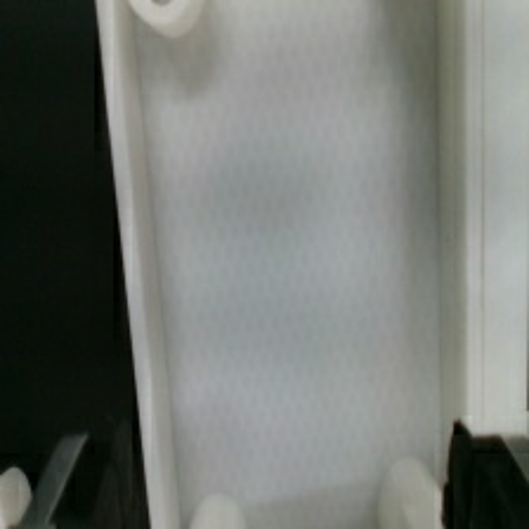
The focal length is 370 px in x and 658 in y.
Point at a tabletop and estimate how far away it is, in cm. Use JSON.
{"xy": [284, 237], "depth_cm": 18.4}
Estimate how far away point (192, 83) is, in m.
0.175
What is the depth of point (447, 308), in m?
0.180
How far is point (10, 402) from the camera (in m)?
0.192
